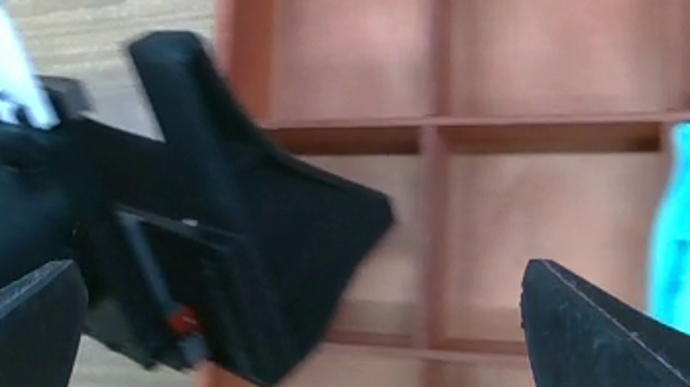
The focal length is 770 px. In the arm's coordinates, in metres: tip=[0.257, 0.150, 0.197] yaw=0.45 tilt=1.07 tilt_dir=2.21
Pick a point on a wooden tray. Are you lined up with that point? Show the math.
Wooden tray: pixel (484, 52)
Spot straight below the gripper: (462, 295)
Gap right in the picture ≈ 0.014 m
Gap up in the picture ≈ 0.100 m
Picture right, in the arm's axes = (cos(yaw), sin(yaw)) = (cos(0.45), sin(0.45)) = (0.900, 0.435)
Picture up, in the arm's axes = (-sin(yaw), cos(yaw)) = (-0.435, 0.900)
Move = gap right · picture right + gap up · picture up = 0.014 · (0.900, 0.435) + 0.100 · (-0.435, 0.900) = (-0.031, 0.096) m
Goal = tip + move = (0.257, 0.150) + (-0.031, 0.096) = (0.226, 0.246) m
Length of the move = √((-0.031)² + 0.096²) = 0.101 m
Lined up (within 0.02 m)? 0.101 ≥ 0.02, so no
